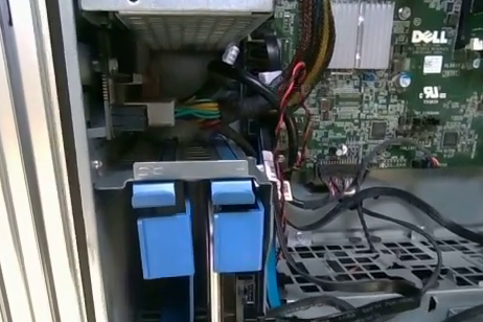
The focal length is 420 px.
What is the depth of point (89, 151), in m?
0.146
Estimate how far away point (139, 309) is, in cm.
27.6
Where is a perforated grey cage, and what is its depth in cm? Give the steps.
Location: (196, 8)
Edges: (82, 8), (272, 8)
Apparent span = 272 − 82 = 190 px
Real span ≈ 6.1 cm
Distance from the camera = focal length × real span ÷ apparent span = 420 × 6.1 ÷ 190 = 13.5 cm
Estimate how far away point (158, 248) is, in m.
0.167
